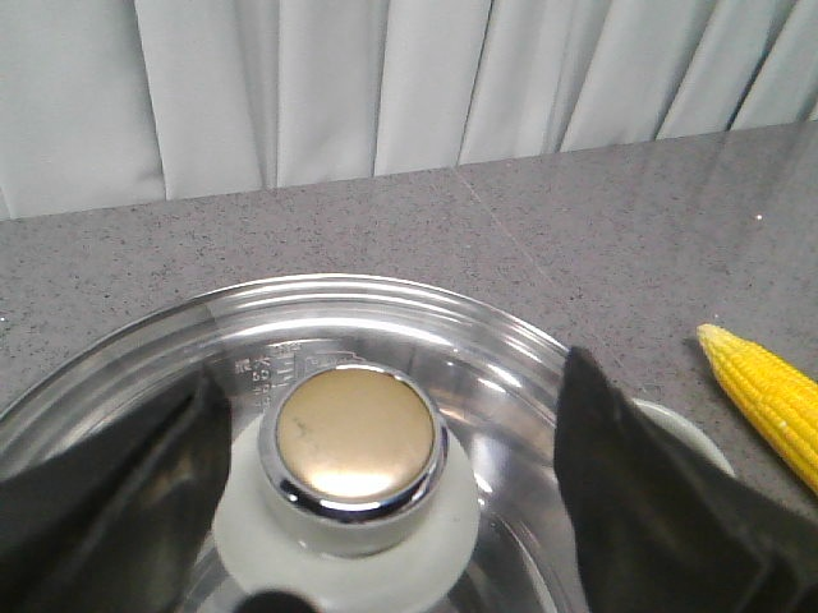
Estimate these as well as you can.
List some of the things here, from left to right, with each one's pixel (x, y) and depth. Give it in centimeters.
1. round metal tray: [493, 377], 25.7 cm
2. yellow corn cob: [780, 401], 39.0 cm

